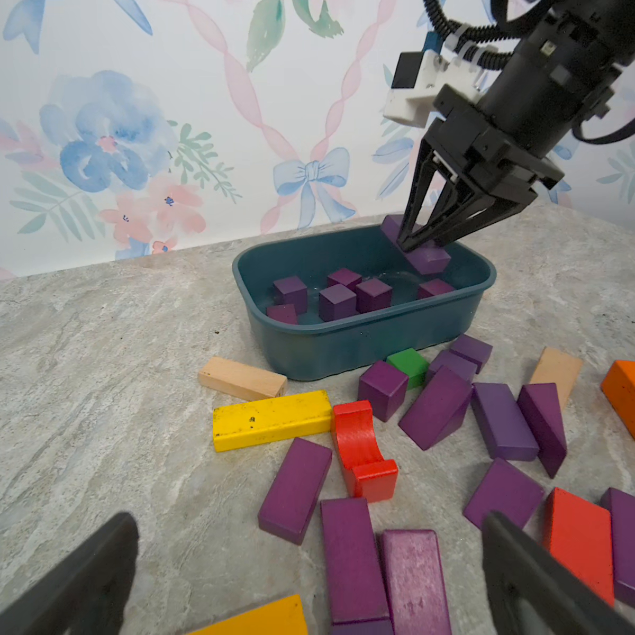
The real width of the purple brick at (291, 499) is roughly 3 cm.
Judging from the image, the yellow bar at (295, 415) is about 9 cm long.
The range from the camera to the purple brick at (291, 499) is 22 cm.
